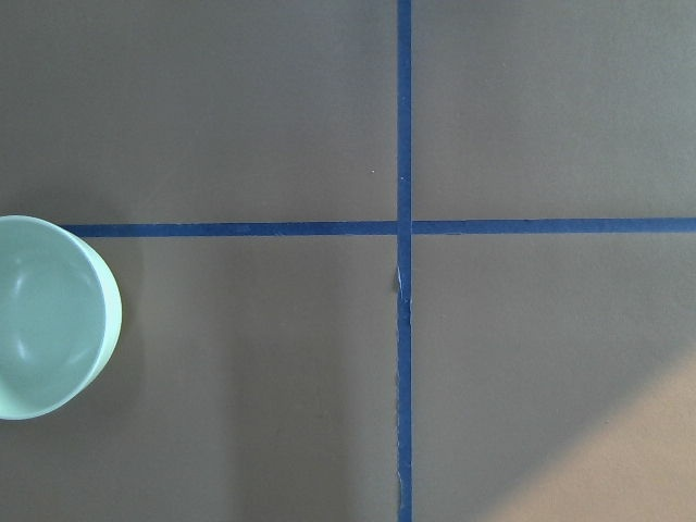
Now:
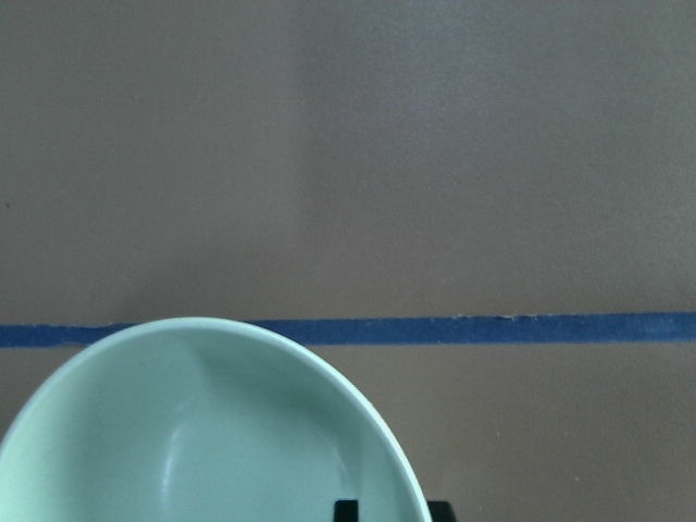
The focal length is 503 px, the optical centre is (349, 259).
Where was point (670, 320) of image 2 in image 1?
[247, 226]
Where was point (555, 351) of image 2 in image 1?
[198, 240]
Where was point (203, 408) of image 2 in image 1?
[31, 265]
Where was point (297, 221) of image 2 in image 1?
[82, 175]
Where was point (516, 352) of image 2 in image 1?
[181, 241]
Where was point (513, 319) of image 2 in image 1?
[181, 225]
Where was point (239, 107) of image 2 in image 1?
[53, 114]
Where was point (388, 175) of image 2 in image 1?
[126, 153]
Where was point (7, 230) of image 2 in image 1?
out of view
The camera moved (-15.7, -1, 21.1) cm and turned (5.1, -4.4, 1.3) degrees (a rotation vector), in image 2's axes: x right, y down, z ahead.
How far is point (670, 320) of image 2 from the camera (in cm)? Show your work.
Same point in image 1: (247, 226)
Lens distortion: small
With the camera's turn undone = (247, 226) rotated by (-5.1, 4.4, -1.3) degrees = (287, 273)
Disparity in x = 287 - 670 = -383 px
Pixels from centre = 287 - 349 = -62 px
Depth = (focal length * move right - pixels from centre * move ahead) / disparity = (503 * (-15.7) - (-62) * 21.1) / (-383) = (-7897.1 - (-1308.2)) / (-383) = -6588.9 / (-383) = 17.2 cm
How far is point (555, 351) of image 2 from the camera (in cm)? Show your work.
Same point in image 1: (198, 240)
Lens distortion: small
With the camera's turn undone = (198, 240) rotated by (-5.1, 4.4, -1.3) degrees = (239, 288)
Disparity in x = 239 - 555 = -316 px
Pixels from centre = 239 - 349 = -110 px
Depth = (focal length * move right - pixels from centre * move ahead) / disparity = (503 * (-15.7) - (-110) * 21.1) / (-316) = (-7897.1 - (-2321)) / (-316) = -5576.1 / (-316) = 17.6 cm
